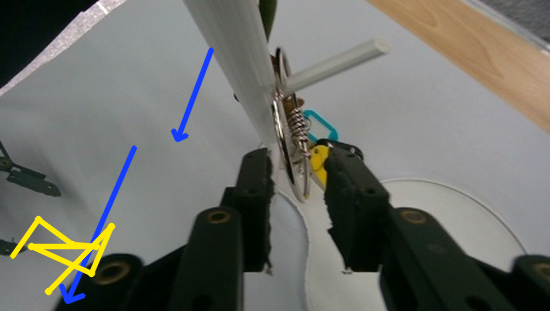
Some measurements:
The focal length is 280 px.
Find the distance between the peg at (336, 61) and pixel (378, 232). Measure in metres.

0.068 m

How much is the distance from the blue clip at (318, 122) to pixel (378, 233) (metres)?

0.201 m

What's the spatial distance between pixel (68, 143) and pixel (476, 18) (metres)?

0.462 m

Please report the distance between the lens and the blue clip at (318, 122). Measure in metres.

0.270 m

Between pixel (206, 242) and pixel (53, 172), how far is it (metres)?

0.328 m

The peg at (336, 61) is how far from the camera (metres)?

0.112 m

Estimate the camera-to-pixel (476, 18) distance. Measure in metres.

0.297 m

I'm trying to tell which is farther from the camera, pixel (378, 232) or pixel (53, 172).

Pixel (53, 172)

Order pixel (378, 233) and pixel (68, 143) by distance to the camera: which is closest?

Pixel (378, 233)

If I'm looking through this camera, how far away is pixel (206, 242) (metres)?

0.062 m

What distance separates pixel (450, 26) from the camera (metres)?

0.299 m

